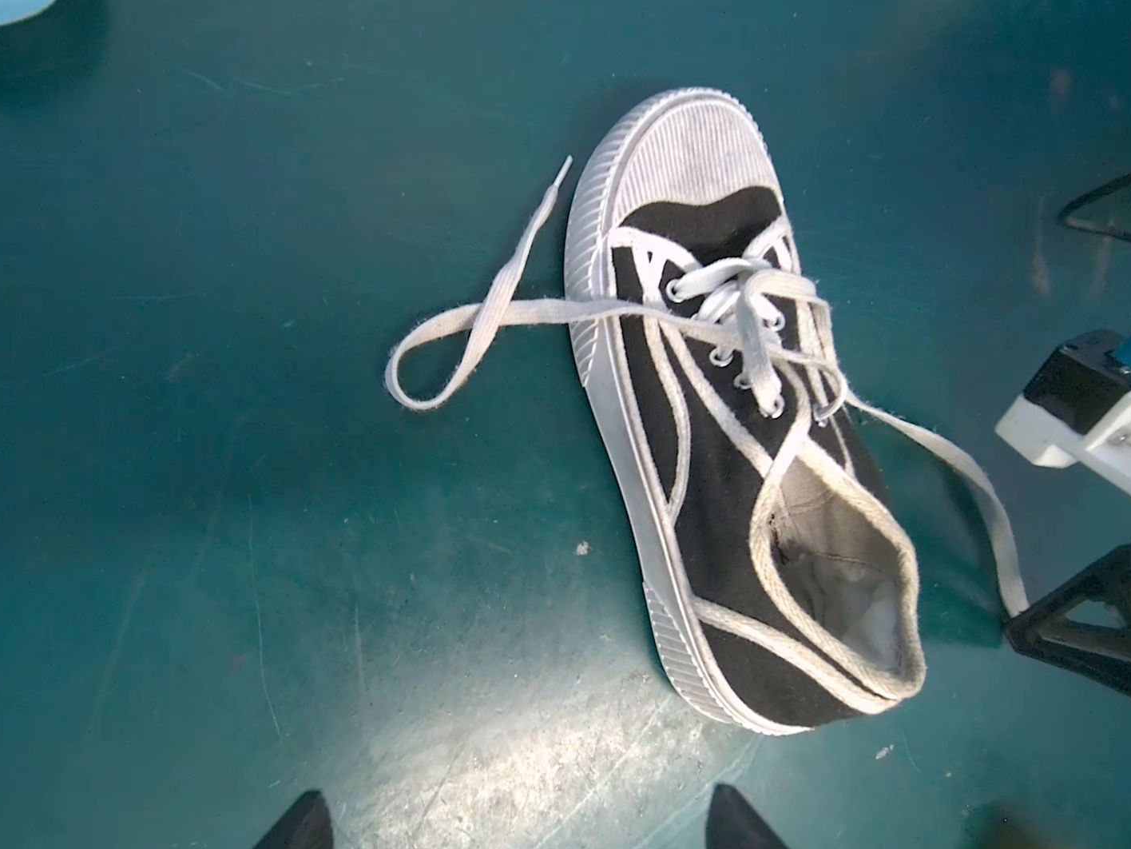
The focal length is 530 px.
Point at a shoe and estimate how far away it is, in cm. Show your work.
Pixel: (732, 595)
Edges: (535, 210), (913, 694)
Size in pixels = sqrt((913 - 535)^2 + (694 - 210)^2) = 614 px
Physical size: about 21.9 cm
Depth = focal length * physical size / size in pixels = 530 * 21.9 / 614 = 18.9 cm
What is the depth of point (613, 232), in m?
0.20
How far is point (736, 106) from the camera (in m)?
0.21
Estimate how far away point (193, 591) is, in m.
0.20
